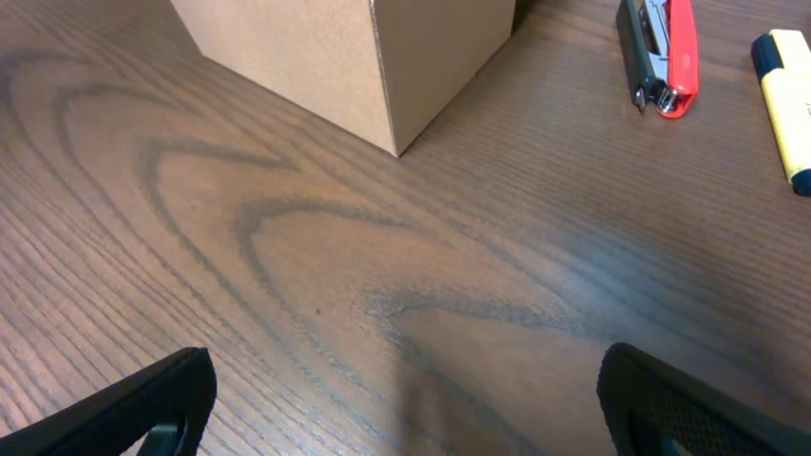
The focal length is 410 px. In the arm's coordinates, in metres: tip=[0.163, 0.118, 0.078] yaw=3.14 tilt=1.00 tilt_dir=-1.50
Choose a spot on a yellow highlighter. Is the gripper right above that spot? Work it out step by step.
Yellow highlighter: at (781, 55)
Going straight down, the gripper lands at: (425, 425)
Gap right in the image ≈ 0.215 m
Gap up in the image ≈ 0.193 m
Image right, in the arm's axes = (cos(yaw), sin(yaw)) = (cos(3.14), sin(3.14)) = (-1.000, 0.002)
Image up, in the arm's axes = (-sin(yaw), cos(yaw)) = (-0.002, -1.000)
Move = gap right * image right + gap up * image up = 0.215 * (-1.000, 0.002) + 0.193 * (-0.002, -1.000) = (-0.215, -0.193) m
New position = tip + move = (0.163, 0.118) + (-0.215, -0.193) = (-0.052, -0.075) m
Distance to move = sqrt((-0.215)^2 + (-0.193)^2) = 0.289 m
Lined up (within 0.02 m)? 0.289 >= 0.02, so no
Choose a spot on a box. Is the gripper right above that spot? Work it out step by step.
Box: at (370, 61)
Going straight down, the gripper lands at: (425, 425)
Gap right in the image ≈ -0.017 m
Gap up in the image ≈ 0.143 m
Image right, in the arm's axes = (cos(yaw), sin(yaw)) = (cos(3.14), sin(3.14)) = (-1.000, 0.002)
Image up, in the arm's axes = (-sin(yaw), cos(yaw)) = (-0.002, -1.000)
Move = gap right * image right + gap up * image up = -0.017 * (-1.000, 0.002) + 0.143 * (-0.002, -1.000) = (0.017, -0.143) m
New position = tip + move = (0.163, 0.118) + (0.017, -0.143) = (0.180, -0.025) m
Distance to move = sqrt(0.017^2 + (-0.143)^2) = 0.144 m
Lined up (within 0.02 m)? 0.144 >= 0.02, so no
